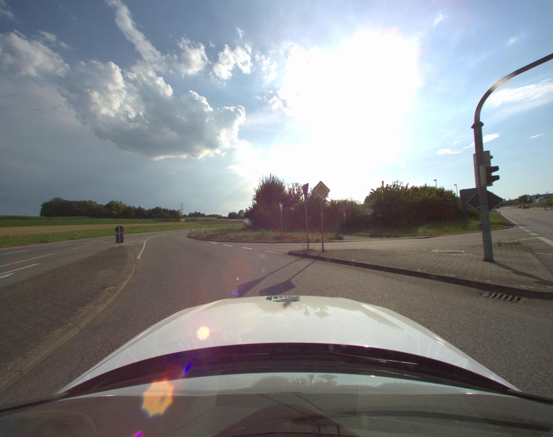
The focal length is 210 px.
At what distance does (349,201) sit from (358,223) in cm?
387

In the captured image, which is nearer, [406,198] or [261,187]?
[406,198]

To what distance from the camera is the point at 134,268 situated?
762cm

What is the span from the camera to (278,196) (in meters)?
33.7

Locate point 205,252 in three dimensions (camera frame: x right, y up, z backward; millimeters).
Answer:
(-4257, -2002, -11798)

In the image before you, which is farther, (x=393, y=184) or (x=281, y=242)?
(x=393, y=184)

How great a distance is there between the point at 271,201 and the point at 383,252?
84.7ft

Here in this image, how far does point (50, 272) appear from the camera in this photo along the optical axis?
7.51m

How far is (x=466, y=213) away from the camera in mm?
32245

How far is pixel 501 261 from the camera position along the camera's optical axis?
6.18m

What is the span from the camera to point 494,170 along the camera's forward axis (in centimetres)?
614

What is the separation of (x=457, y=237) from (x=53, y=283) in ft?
63.1

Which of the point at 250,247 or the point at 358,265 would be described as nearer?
the point at 358,265

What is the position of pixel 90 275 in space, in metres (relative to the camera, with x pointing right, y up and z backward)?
(-6.20, -1.87, -6.77)

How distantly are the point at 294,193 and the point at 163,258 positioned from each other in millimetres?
23443

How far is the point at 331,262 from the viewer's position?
24.4 feet

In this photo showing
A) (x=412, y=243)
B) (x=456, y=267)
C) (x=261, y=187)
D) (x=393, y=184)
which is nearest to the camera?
(x=456, y=267)

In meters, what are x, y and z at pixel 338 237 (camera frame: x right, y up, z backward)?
(4.66, -1.62, -16.47)

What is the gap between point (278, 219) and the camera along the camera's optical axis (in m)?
29.1

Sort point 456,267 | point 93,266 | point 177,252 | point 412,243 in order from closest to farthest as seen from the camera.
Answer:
point 456,267 → point 93,266 → point 412,243 → point 177,252

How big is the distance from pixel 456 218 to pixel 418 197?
11.1 meters

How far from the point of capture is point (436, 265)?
5919mm

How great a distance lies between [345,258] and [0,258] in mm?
22351
